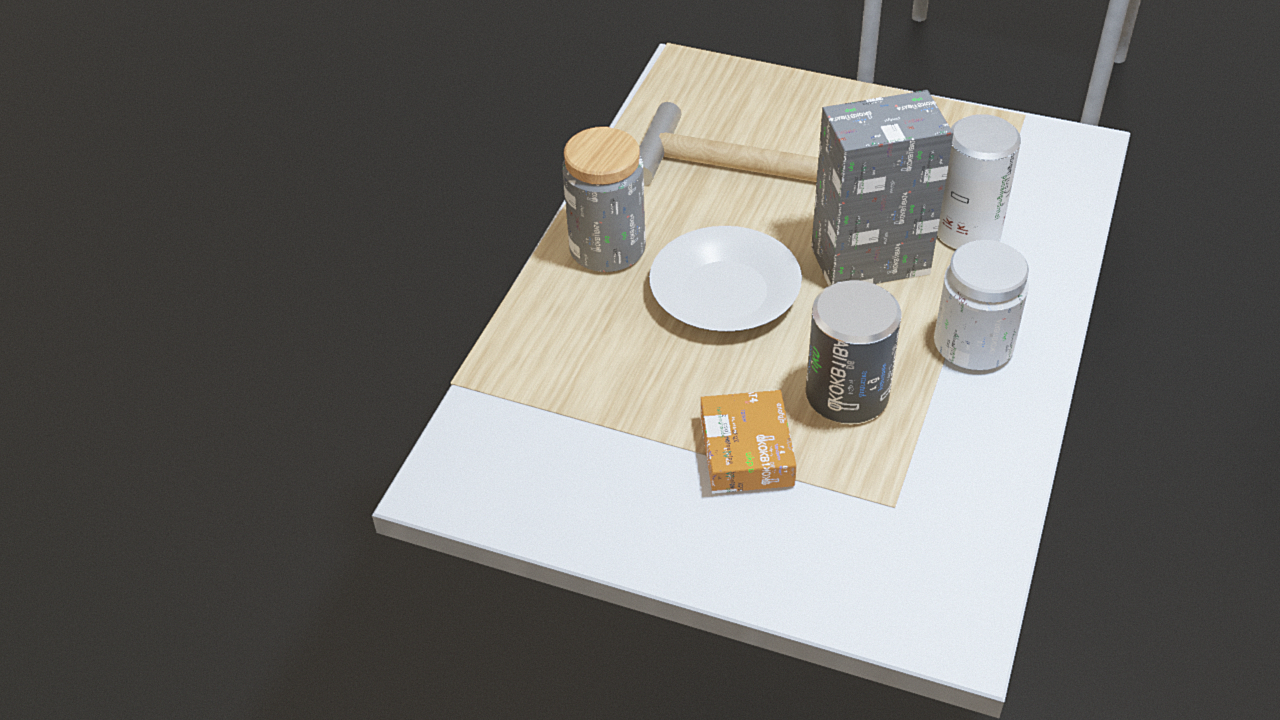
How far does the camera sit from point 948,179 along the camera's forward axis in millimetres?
1356

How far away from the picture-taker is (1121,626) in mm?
1847

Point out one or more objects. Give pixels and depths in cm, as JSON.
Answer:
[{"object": "jar", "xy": [982, 304], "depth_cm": 123.3}, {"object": "box", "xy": [747, 441], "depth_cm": 121.0}]

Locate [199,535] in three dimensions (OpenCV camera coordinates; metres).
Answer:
(-0.609, 0.243, 1.989)

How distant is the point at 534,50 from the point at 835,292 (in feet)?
5.488

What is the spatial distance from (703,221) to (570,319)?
18.7 centimetres

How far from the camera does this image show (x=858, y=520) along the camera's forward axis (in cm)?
118.7

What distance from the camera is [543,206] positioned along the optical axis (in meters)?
2.442

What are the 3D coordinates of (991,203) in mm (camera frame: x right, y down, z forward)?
(330, -147, 1352)

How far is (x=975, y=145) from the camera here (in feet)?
4.333

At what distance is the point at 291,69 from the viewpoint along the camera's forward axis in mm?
2734

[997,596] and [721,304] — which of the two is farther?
[721,304]

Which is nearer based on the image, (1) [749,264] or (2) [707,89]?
(1) [749,264]

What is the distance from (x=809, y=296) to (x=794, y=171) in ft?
0.547

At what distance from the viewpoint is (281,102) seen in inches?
104.88

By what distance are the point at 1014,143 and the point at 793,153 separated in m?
0.243

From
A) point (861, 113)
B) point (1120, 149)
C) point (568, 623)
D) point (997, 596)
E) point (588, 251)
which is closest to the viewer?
point (997, 596)

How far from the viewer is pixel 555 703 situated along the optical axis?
5.890ft
